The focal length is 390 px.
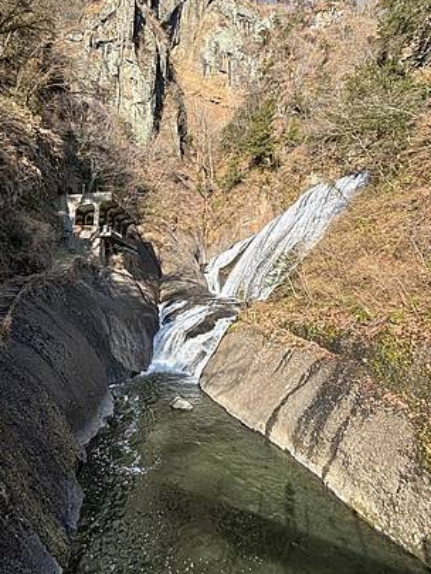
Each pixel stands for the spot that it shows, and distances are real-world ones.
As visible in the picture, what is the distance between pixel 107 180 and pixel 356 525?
24.4 m

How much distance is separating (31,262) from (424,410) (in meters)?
10.4

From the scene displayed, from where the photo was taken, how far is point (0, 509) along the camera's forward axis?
4543 mm

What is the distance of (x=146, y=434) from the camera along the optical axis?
365 inches

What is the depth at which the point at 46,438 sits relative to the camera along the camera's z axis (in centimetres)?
660

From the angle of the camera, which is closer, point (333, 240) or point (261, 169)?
point (333, 240)

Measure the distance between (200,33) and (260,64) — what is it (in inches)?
374

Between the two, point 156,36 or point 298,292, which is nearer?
point 298,292

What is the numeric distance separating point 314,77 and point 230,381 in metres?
28.4

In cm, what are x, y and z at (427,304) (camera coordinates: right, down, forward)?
(436, 28, 838)

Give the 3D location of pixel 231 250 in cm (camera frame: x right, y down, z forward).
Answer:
(107, -265, 2644)

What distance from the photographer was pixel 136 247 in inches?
901

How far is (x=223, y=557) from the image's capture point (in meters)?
5.98

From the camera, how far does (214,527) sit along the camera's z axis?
652 centimetres

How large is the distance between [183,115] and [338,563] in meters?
44.5

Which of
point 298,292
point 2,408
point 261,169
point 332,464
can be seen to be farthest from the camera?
point 261,169

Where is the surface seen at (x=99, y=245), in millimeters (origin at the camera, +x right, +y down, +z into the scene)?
(-5179, -1916, 17124)

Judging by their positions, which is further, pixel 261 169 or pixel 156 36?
pixel 156 36

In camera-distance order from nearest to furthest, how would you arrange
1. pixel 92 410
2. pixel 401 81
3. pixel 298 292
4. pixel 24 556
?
pixel 24 556 < pixel 92 410 < pixel 298 292 < pixel 401 81

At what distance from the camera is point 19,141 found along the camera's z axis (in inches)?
535

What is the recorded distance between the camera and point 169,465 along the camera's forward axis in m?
8.04

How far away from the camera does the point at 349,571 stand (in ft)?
19.4

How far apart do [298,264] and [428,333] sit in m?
6.36
